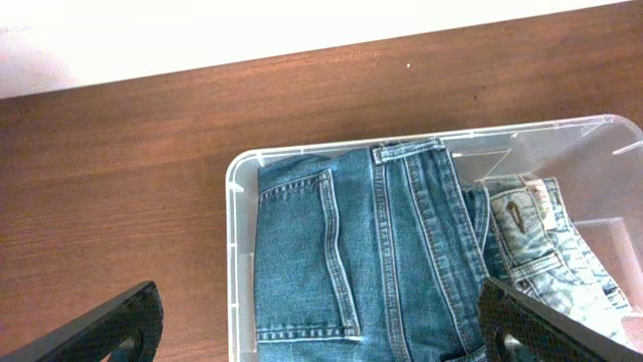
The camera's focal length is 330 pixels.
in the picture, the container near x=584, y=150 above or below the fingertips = above
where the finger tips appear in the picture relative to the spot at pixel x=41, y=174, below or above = below
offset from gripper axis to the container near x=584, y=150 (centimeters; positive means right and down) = [27.9, 4.9]
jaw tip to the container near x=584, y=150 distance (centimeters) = 38.1
